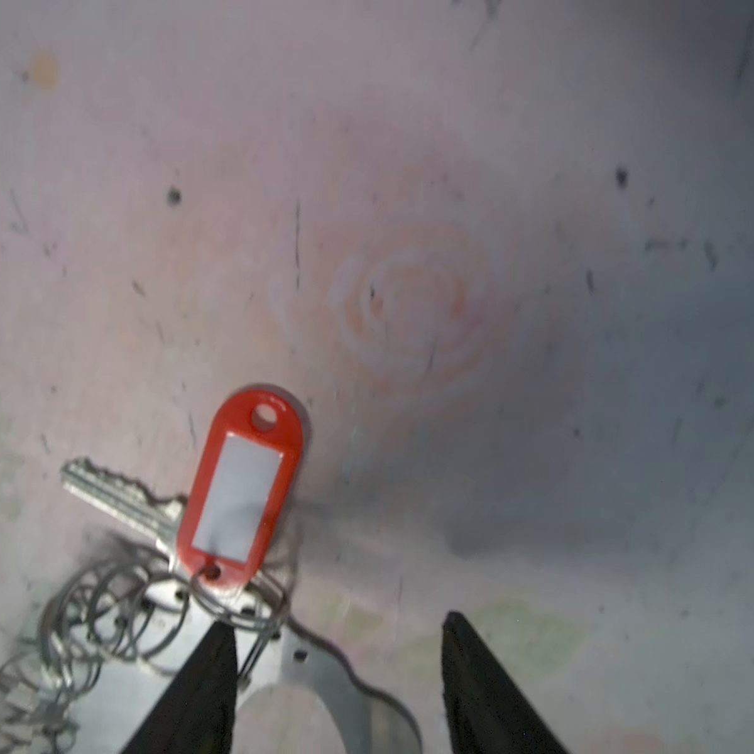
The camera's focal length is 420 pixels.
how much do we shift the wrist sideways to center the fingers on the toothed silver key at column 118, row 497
Left by 2.2 inches.
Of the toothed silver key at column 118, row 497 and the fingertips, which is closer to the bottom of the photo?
The fingertips.
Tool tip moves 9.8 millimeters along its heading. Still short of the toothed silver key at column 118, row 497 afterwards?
Yes.
